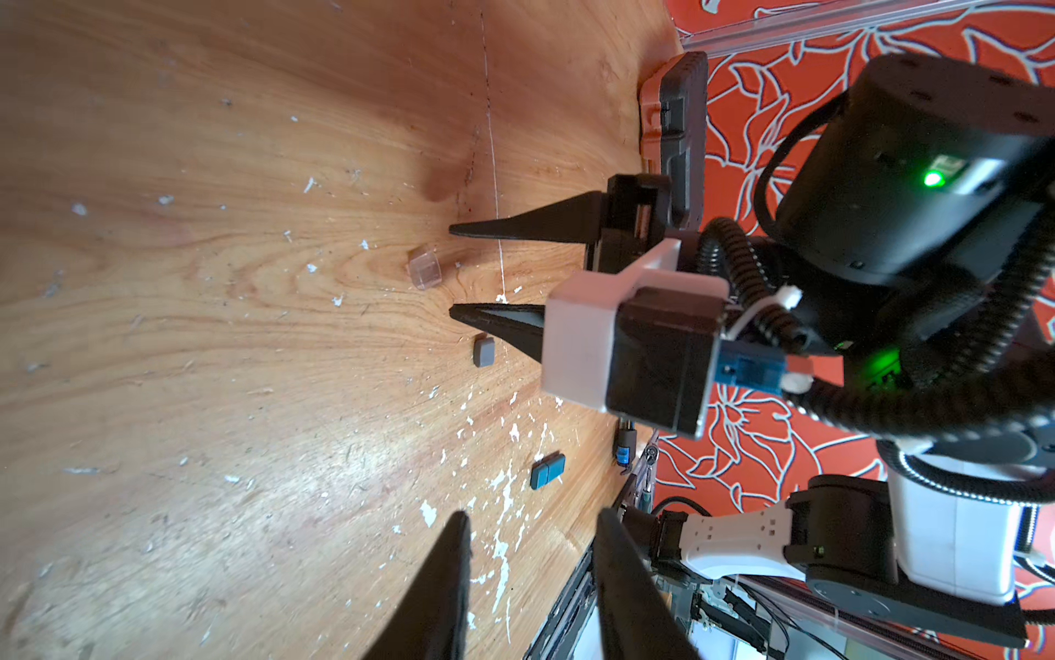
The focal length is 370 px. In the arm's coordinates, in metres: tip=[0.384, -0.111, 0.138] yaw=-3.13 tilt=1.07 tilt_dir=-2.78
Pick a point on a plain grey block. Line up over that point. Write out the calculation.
Plain grey block: at (478, 361)
Going straight down, the gripper lands at: (293, 425)
Gap right in the image ≈ 0.114 m
Gap up in the image ≈ 0.000 m
Image right, in the arm's axes = (cos(yaw), sin(yaw)) = (cos(-3.13), sin(-3.13)) = (-1.000, -0.012)
Image up, in the arm's axes = (-sin(yaw), cos(yaw)) = (0.012, -1.000)
Move = gap right · image right + gap up · image up = 0.114 · (-1.000, -0.012) + 0.000 · (0.012, -1.000) = (-0.114, -0.001) m
New position = tip + move = (0.384, -0.111) + (-0.114, -0.001) = (0.270, -0.112) m
Length of the move = √((-0.114)² + (-0.001)²) = 0.114 m
Already lined up (within 0.02 m)? 0.114 ≥ 0.02, so no
